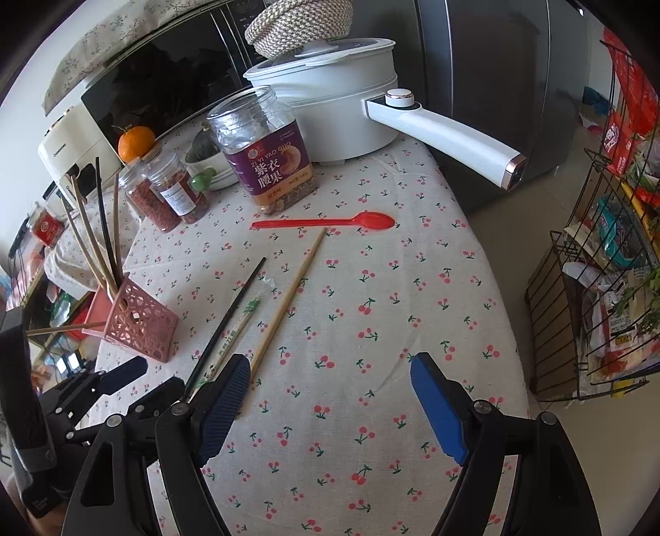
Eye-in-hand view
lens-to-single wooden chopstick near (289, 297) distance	0.261 metres.
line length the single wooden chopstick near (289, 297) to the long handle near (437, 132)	0.234 metres.
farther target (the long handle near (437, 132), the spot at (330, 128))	The spot at (330, 128).
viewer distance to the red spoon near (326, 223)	0.304 metres.
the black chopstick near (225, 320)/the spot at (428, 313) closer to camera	The spot at (428, 313).
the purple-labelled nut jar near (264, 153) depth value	0.258 metres.
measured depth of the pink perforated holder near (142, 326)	0.226 metres.
